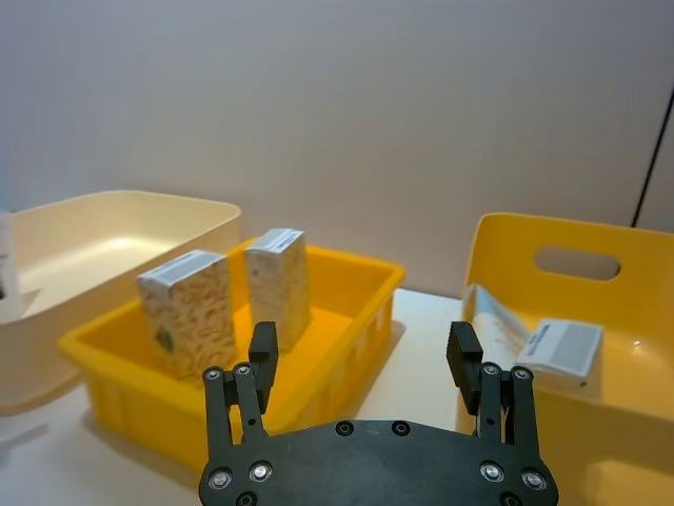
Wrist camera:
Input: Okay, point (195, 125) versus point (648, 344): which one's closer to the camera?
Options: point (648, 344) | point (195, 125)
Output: point (648, 344)
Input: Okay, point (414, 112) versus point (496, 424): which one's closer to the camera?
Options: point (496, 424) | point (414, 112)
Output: point (496, 424)
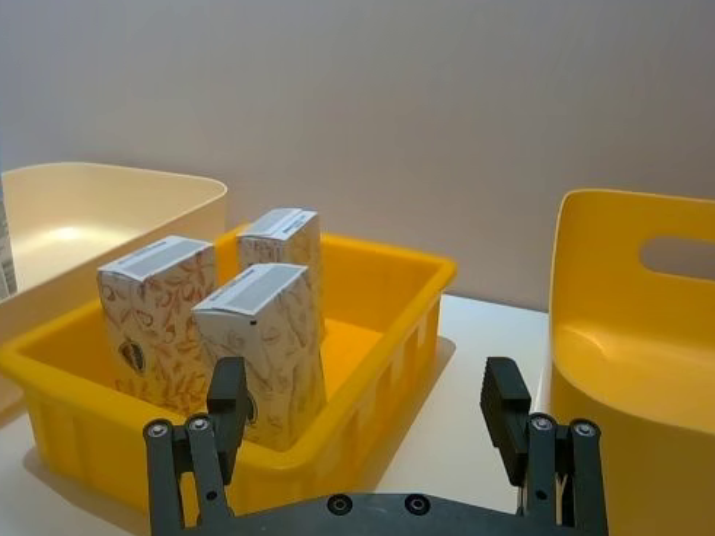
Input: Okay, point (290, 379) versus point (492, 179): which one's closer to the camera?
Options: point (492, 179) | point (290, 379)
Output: point (290, 379)
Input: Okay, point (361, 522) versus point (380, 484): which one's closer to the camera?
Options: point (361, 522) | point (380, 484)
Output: point (361, 522)
